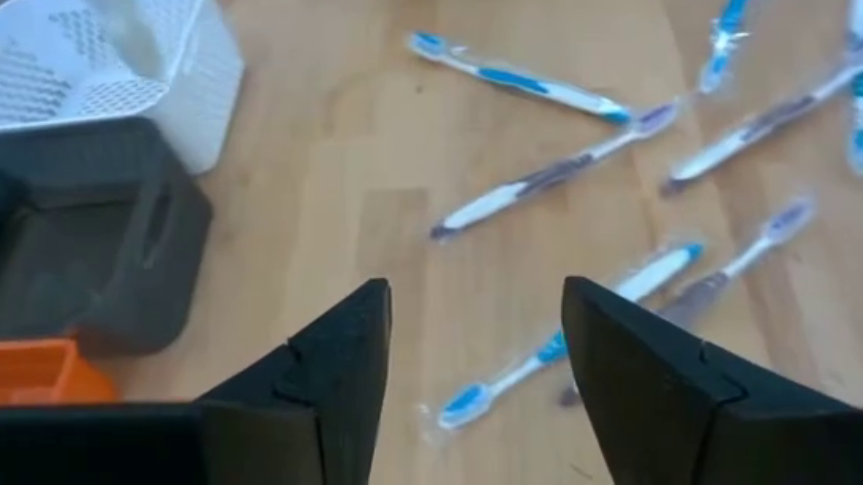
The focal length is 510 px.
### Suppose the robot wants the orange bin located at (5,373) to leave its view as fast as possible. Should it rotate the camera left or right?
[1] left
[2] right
[2] right

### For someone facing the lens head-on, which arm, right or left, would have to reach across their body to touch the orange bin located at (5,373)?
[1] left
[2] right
[1] left

